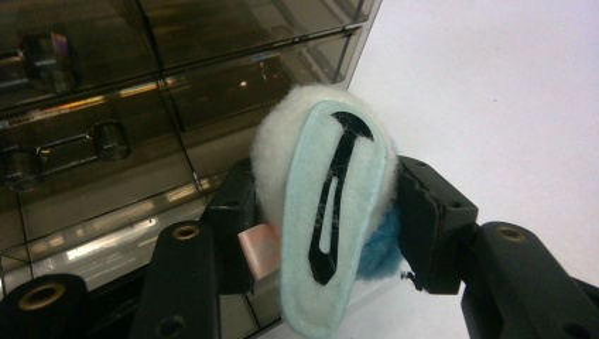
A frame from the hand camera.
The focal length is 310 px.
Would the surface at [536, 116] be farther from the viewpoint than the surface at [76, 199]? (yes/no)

yes

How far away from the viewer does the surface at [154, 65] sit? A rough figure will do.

4 inches

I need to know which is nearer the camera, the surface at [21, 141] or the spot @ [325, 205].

the spot @ [325, 205]

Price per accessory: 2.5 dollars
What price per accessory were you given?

The price is 2.5 dollars per accessory.

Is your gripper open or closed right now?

My gripper is closed around a fluffy object.

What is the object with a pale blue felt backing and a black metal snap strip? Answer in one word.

Hairclip

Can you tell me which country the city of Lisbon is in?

Lisbon is in Portugal.

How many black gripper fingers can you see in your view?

Two gripper fingers

